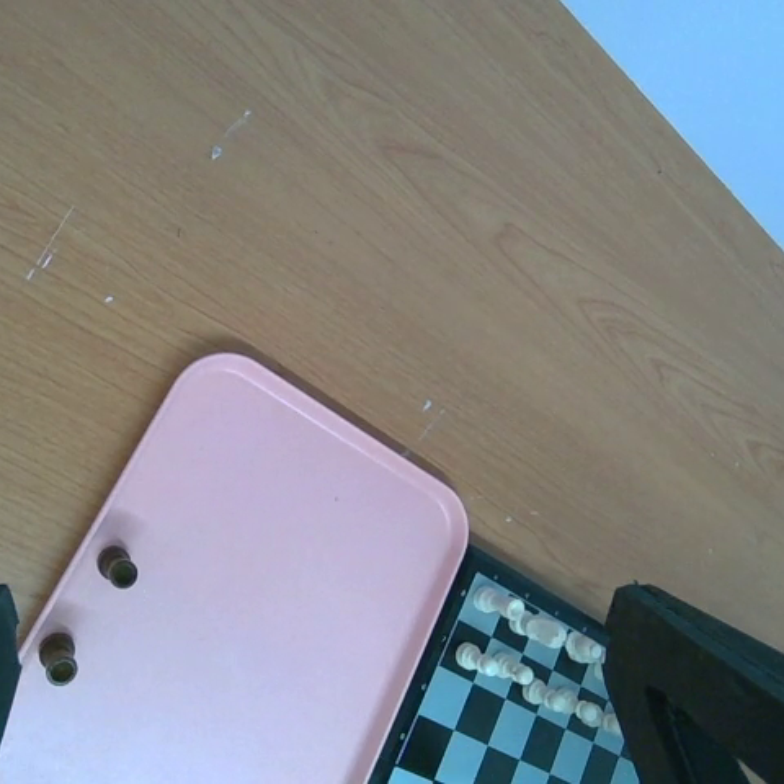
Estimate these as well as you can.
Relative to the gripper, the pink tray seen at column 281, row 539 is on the left.
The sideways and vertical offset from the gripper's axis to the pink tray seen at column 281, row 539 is 1.7cm left and 16.3cm down.
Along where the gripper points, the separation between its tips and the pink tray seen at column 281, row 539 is 23.2cm.
